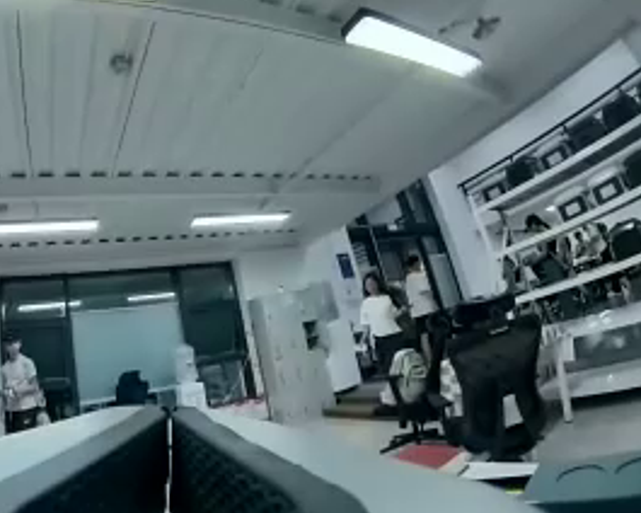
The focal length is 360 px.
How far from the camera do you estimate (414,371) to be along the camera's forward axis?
10.068 ft

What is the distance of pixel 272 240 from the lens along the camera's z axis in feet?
17.286

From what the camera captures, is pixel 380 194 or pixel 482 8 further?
pixel 380 194

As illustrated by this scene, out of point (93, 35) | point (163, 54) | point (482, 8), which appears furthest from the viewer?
point (482, 8)

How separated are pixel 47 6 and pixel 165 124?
58.95 inches

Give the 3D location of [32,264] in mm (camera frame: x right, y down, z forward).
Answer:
(-3692, 170, 3764)

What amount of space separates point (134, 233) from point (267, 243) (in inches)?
75.32

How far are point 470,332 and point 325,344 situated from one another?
12.056 ft

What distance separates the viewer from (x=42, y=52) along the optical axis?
143.2cm

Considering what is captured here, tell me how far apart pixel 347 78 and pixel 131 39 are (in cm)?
169.1

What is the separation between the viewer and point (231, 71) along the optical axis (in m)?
2.267

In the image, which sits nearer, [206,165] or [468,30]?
[468,30]

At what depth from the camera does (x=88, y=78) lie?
5.824 ft

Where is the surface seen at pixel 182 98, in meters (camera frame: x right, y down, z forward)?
(-0.915, -1.142, 2.330)

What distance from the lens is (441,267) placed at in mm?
6416

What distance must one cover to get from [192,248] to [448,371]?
360.8 cm

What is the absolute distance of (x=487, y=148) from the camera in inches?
254.93

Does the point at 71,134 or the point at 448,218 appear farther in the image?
the point at 448,218

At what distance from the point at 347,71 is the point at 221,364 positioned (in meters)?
4.031

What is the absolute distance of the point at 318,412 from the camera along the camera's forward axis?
16.890 feet

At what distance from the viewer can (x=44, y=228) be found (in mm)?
2659

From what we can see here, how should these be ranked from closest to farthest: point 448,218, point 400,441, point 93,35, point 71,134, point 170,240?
point 93,35
point 71,134
point 400,441
point 170,240
point 448,218

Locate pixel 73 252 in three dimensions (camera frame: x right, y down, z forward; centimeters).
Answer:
(-315.4, -1.1, 400.3)
